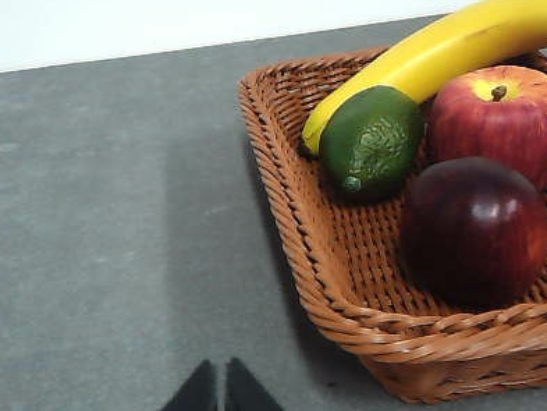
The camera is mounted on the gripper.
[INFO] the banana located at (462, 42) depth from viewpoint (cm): 41
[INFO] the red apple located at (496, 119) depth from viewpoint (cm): 33
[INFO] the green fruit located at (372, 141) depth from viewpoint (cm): 35
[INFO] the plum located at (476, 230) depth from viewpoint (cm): 27
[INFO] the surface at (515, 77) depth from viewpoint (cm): 35
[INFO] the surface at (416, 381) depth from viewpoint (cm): 24
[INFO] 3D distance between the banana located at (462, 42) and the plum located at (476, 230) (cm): 18
